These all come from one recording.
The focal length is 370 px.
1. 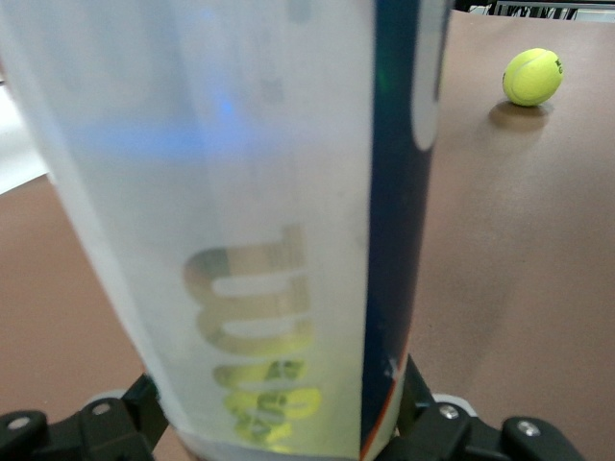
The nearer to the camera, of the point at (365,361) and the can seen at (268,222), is the can seen at (268,222).
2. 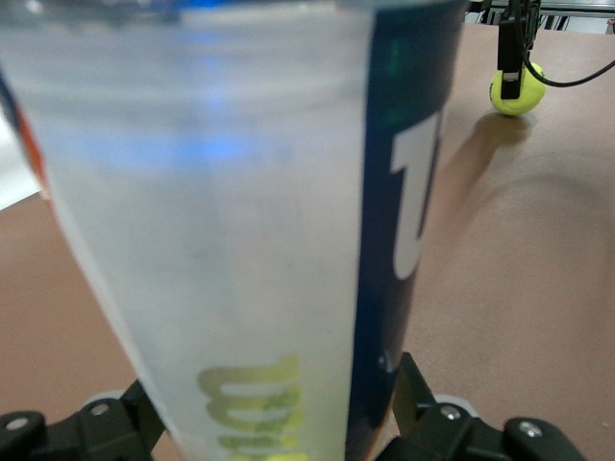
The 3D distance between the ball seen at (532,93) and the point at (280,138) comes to 50cm.
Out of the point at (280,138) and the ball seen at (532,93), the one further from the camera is the ball seen at (532,93).
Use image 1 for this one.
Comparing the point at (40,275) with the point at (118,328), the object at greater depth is the point at (40,275).
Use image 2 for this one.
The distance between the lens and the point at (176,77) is 6cm.
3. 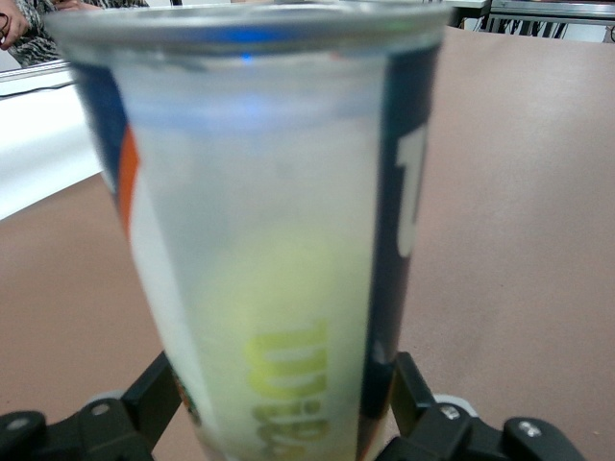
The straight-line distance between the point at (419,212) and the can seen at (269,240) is 32cm.
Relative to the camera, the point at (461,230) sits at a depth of 35cm.
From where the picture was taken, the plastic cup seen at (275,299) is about 9cm away.
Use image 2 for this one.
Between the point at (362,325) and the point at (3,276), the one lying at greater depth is the point at (3,276).
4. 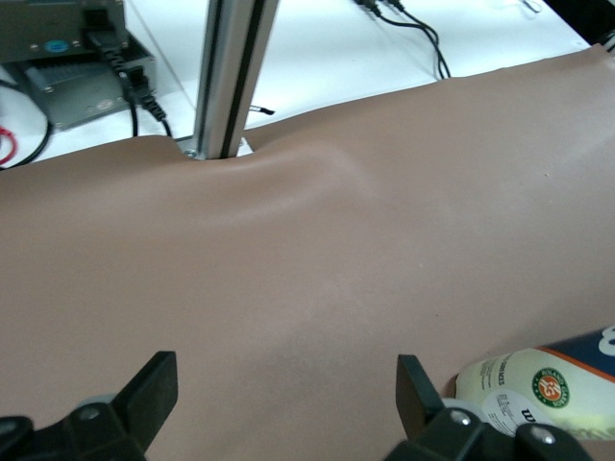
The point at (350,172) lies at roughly 49cm from the camera.
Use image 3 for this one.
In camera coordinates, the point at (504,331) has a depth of 26cm.
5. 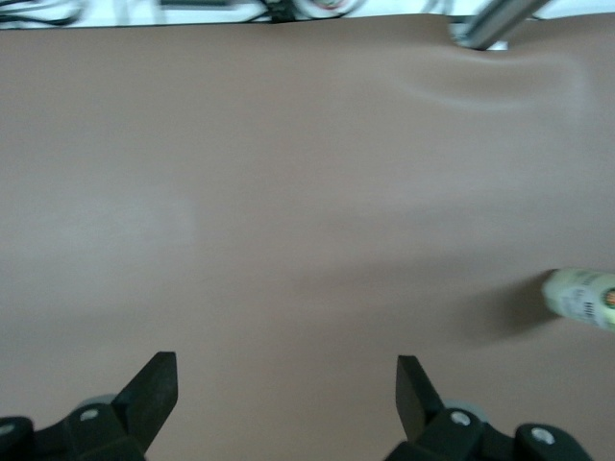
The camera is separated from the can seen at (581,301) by 48cm.
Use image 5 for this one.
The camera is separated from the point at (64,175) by 48cm.
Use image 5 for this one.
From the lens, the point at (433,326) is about 54cm away.
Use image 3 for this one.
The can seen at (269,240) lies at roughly 8cm from the camera.
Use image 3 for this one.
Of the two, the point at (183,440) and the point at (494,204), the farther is the point at (494,204).
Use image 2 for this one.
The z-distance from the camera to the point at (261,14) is 8cm.
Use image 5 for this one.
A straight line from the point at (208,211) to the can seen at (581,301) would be 51cm long.
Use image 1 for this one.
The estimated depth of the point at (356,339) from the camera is 9cm.
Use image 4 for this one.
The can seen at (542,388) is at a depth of 29cm.
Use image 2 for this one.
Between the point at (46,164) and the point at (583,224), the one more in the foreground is the point at (46,164).
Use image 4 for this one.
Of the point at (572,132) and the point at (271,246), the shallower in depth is the point at (271,246).
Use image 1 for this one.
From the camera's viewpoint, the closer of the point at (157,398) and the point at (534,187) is the point at (157,398).
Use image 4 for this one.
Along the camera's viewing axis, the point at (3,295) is 29cm out.
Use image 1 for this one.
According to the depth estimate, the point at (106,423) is 10cm from the camera.
